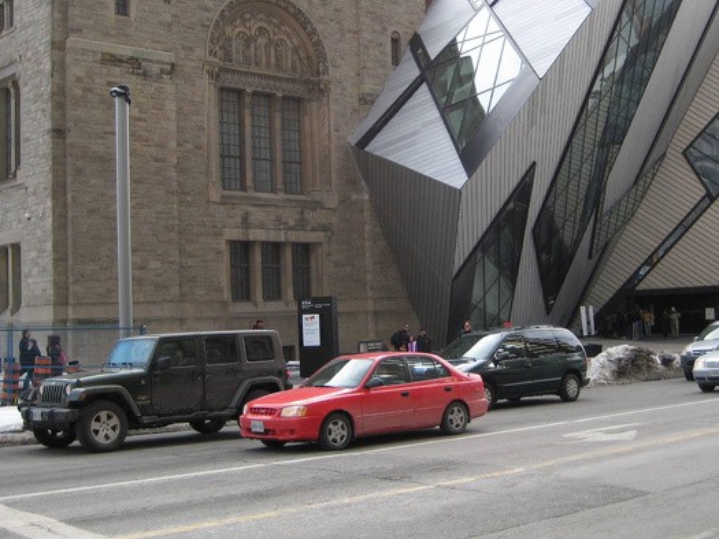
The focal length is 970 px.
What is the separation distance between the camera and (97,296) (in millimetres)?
28528

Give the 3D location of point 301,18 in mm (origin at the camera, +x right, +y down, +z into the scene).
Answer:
(-2063, -9002, 34665)

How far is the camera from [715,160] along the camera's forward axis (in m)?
43.2

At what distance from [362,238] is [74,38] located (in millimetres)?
12466

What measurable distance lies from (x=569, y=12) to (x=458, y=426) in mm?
20186

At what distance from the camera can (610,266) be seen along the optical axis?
42.8m

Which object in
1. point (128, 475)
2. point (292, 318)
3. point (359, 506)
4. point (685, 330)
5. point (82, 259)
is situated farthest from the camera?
point (685, 330)

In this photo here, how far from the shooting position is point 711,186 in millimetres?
42435

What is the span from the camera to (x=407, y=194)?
109ft

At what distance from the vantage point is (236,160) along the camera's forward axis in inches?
1319

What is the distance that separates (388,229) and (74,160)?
39.0ft

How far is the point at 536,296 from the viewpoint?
1380 inches

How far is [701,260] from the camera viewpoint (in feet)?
138

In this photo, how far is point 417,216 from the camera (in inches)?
1308

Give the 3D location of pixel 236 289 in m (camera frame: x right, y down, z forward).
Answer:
(-4.15, 0.66, 33.05)

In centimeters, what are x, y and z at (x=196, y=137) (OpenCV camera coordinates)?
(-527, -427, 3152)

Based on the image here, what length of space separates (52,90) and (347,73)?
11437 millimetres

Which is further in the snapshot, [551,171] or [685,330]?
[685,330]

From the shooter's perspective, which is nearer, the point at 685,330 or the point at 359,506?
the point at 359,506

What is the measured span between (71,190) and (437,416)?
55.7 ft

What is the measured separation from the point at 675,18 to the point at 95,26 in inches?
852

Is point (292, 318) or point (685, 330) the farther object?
point (685, 330)

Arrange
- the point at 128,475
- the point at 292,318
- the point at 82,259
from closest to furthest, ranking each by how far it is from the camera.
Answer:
1. the point at 128,475
2. the point at 82,259
3. the point at 292,318
